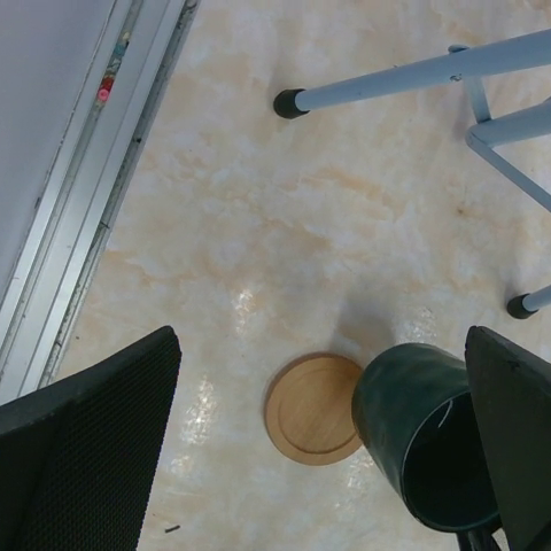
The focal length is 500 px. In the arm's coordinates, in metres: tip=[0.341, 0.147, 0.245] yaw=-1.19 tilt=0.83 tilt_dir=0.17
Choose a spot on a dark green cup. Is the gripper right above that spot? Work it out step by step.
Dark green cup: pixel (412, 402)
Spot straight below the gripper: (256, 282)
Gap right in the image ≈ 0.074 m
Gap up in the image ≈ -0.058 m
Image right, in the arm's axes = (cos(yaw), sin(yaw)) = (cos(-1.19), sin(-1.19)) = (0.372, -0.928)
Image up, in the arm's axes = (-sin(yaw), cos(yaw)) = (0.928, 0.372)
Move = gap right · image right + gap up · image up = 0.074 · (0.372, -0.928) + (-0.058) · (0.928, 0.372) = (-0.026, -0.090) m
Target = tip + move = (0.341, 0.147) + (-0.026, -0.090) = (0.315, 0.057) m
Length of the move = √((-0.026)² + (-0.090)²) = 0.094 m
Lined up (within 0.02 m)? 0.094 ≥ 0.02, so no
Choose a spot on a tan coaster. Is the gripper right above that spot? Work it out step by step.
Tan coaster: pixel (311, 431)
Spot straight below the gripper: (256, 282)
Gap right in the image ≈ 0.041 m
Gap up in the image ≈ -0.118 m
Image right, in the arm's axes = (cos(yaw), sin(yaw)) = (cos(-1.19), sin(-1.19)) = (0.372, -0.928)
Image up, in the arm's axes = (-sin(yaw), cos(yaw)) = (0.928, 0.372)
Move = gap right · image right + gap up · image up = 0.041 · (0.372, -0.928) + (-0.118) · (0.928, 0.372) = (-0.094, -0.082) m
Target = tip + move = (0.341, 0.147) + (-0.094, -0.082) = (0.247, 0.065) m
Length of the move = √((-0.094)² + (-0.082)²) = 0.125 m
Lined up (within 0.02 m)? 0.125 ≥ 0.02, so no
